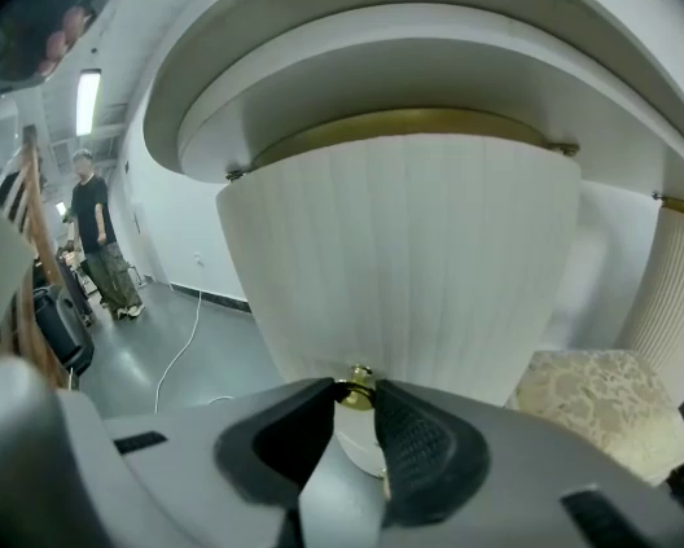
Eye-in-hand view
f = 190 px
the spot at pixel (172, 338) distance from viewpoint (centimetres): 105.4
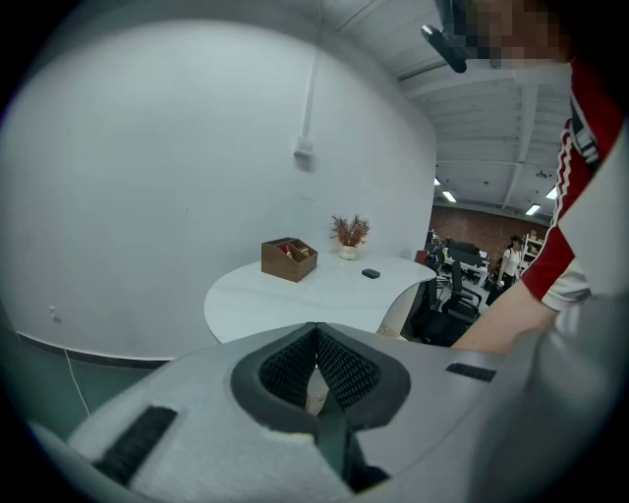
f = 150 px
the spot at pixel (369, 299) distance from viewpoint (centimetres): 46.0
